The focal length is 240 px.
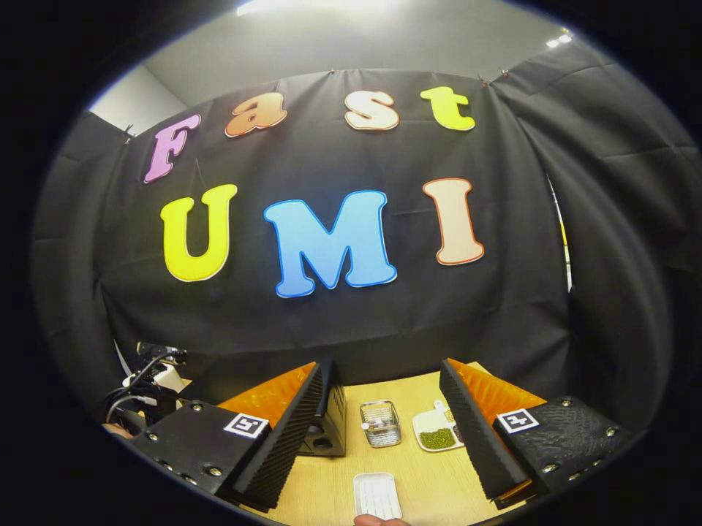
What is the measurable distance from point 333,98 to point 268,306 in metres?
0.80

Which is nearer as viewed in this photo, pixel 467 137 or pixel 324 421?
pixel 324 421

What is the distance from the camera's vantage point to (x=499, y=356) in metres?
0.59

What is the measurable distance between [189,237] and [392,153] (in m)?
0.68

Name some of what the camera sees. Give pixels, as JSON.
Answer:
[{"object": "empty white tray", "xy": [376, 494]}, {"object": "wire basket", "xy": [380, 424]}]

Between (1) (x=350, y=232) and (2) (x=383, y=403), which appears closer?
(2) (x=383, y=403)

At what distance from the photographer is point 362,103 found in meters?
0.62

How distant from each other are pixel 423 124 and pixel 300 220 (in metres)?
0.53

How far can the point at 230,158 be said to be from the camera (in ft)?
1.99

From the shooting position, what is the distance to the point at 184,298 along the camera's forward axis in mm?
600

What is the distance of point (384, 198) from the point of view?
0.62 meters

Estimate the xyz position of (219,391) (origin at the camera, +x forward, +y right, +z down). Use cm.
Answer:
(60.4, -47.5, 49.8)

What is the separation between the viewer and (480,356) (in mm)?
617

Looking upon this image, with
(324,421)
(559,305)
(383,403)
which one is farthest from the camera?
(559,305)

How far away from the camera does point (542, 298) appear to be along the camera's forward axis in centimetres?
57.3

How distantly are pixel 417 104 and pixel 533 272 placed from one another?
30.26 inches

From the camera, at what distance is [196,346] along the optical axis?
1.993 feet

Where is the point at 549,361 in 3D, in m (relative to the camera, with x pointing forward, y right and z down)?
(0.533, 0.693, 0.402)
